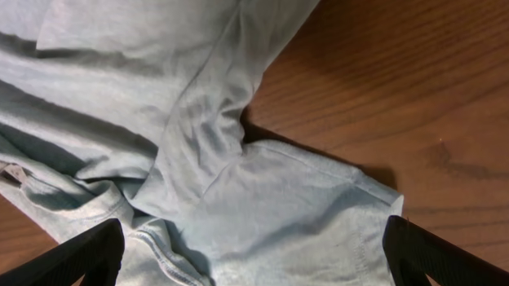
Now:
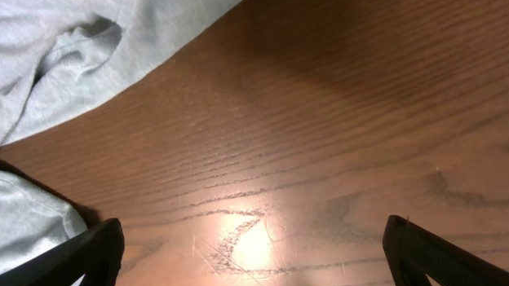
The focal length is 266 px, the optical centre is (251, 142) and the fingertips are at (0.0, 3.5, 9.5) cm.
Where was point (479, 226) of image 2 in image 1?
[480, 198]
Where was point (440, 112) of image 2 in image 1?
[445, 81]
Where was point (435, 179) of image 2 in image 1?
[438, 151]
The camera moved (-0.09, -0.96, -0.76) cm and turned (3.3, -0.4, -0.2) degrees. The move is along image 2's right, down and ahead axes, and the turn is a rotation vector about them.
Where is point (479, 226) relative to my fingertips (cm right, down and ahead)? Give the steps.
Same point in image 1: (480, 198)
Lens distortion: small
Without the rotation = (480, 198) rotated by (-3.3, 0.4, 0.2) degrees = (486, 215)
Shift in y = 215 - 226 = -11 px
Pixels from centre = 215 - 142 = 73 px
Depth = (focal length * move down - pixels from centre * move ahead) / shift = (266 * (-0.96) - 73 * (-0.76)) / (-11) = (-255.36 - (-55.48)) / (-11) = -199.88 / (-11) = 18.2 cm
Right of the camera ≈ 15.8 cm
Down from the camera ≈ 5.9 cm
From the fingertips = (right, down, depth) - fingertips = (15.8, 5.9, 18.2) - (0.0, 3.5, 9.5) = (15.8, 2.4, 8.7) cm
Between the fingers? no
